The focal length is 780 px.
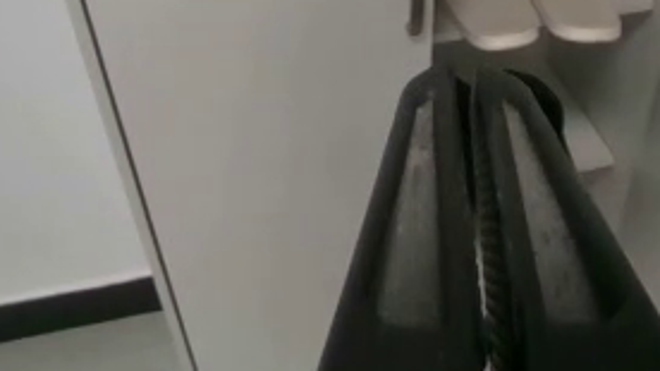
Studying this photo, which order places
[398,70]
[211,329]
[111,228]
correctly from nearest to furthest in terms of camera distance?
[398,70] < [211,329] < [111,228]

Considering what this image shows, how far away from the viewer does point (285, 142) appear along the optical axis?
576 millimetres

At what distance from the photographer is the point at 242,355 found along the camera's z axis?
753 mm

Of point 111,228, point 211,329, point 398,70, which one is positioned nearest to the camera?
point 398,70

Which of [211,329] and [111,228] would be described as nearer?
[211,329]

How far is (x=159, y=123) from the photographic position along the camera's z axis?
0.536 metres

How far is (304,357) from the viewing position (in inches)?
30.67

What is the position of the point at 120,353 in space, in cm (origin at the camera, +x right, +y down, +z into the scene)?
(-25.7, 20.5, 102.4)

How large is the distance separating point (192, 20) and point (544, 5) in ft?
0.967

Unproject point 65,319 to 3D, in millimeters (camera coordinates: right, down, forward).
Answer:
(-328, 165, 1036)

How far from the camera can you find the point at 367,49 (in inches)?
20.96

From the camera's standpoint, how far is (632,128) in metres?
0.733

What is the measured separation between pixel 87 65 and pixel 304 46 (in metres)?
0.135

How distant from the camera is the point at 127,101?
20.38 inches

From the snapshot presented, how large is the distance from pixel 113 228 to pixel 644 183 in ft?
1.973

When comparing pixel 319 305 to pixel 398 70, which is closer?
pixel 398 70

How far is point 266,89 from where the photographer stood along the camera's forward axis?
1.762 feet

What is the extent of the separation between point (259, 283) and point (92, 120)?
28.6 centimetres

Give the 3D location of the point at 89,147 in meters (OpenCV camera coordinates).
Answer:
(-0.255, -0.043, 0.868)

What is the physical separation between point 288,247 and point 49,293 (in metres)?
0.472

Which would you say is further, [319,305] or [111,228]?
[111,228]

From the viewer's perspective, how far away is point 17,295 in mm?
1001

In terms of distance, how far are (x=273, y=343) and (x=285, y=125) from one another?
26.5cm
